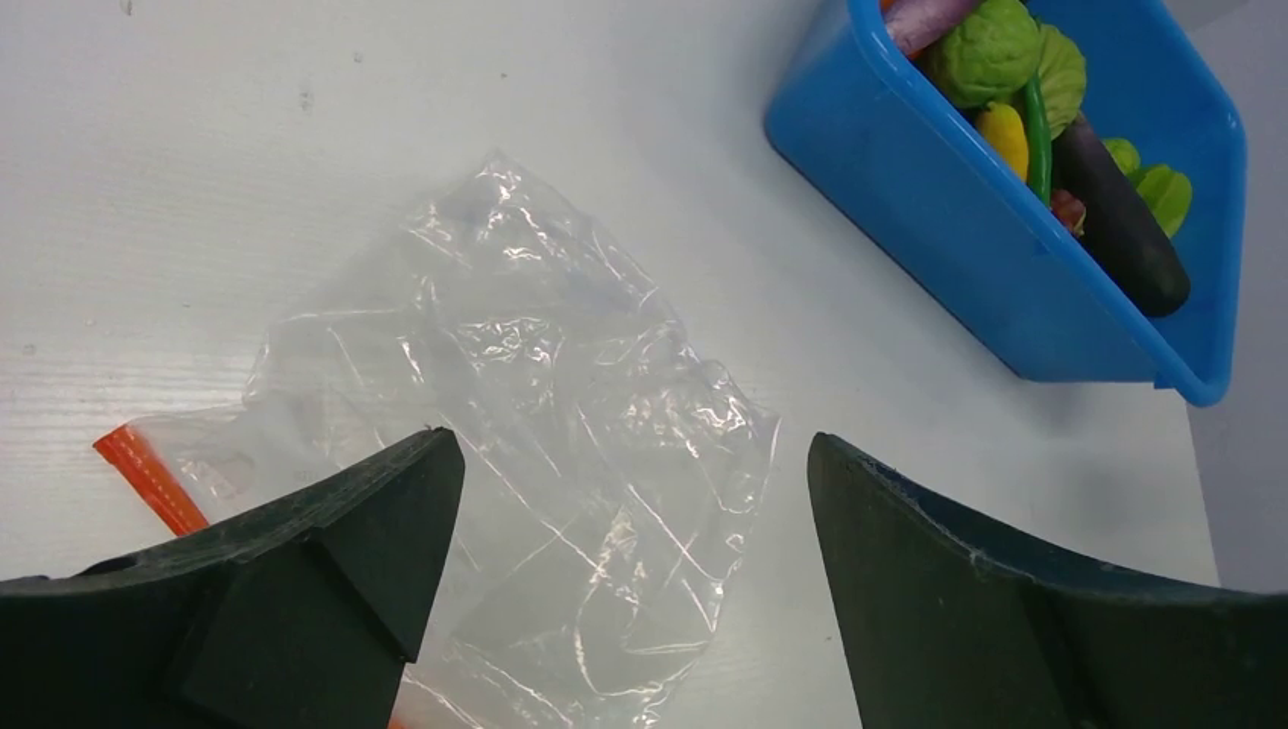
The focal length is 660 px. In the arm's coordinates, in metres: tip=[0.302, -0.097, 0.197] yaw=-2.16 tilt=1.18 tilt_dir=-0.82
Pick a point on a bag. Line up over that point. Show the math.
Bag: pixel (533, 441)
Going straight down, the gripper lands at: (452, 485)
Error right in the picture: about 0.039 m
Error up in the picture: about 0.024 m
Picture right, in the arm's axes = (cos(yaw), sin(yaw)) = (cos(-2.16), sin(-2.16)) = (-0.556, -0.831)
Picture up, in the arm's axes = (-sin(yaw), cos(yaw)) = (0.831, -0.556)
Move = error right * picture right + error up * picture up = 0.039 * (-0.556, -0.831) + 0.024 * (0.831, -0.556) = (-0.002, -0.046) m
Target = tip + move = (0.302, -0.097) + (-0.002, -0.046) = (0.300, -0.143) m
Distance to move = sqrt((-0.002)^2 + (-0.046)^2) = 0.046 m
Lined up before the move (within 0.02 m)? 0.046 >= 0.02, so no
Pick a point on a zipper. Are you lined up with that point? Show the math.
Zipper: pixel (143, 476)
Going straight down, the gripper lands at: (452, 485)
Error right in the picture: about -0.120 m
Error up in the picture: about -0.002 m
Picture right, in the arm's axes = (cos(yaw), sin(yaw)) = (cos(-2.16), sin(-2.16)) = (-0.556, -0.831)
Picture up, in the arm's axes = (-sin(yaw), cos(yaw)) = (0.831, -0.556)
Move = error right * picture right + error up * picture up = -0.120 * (-0.556, -0.831) + (-0.002) * (0.831, -0.556) = (0.065, 0.101) m
Target = tip + move = (0.302, -0.097) + (0.065, 0.101) = (0.367, 0.004) m
Distance to move = sqrt(0.065^2 + 0.101^2) = 0.120 m
Lined up (within 0.02 m)? 0.120 >= 0.02, so no
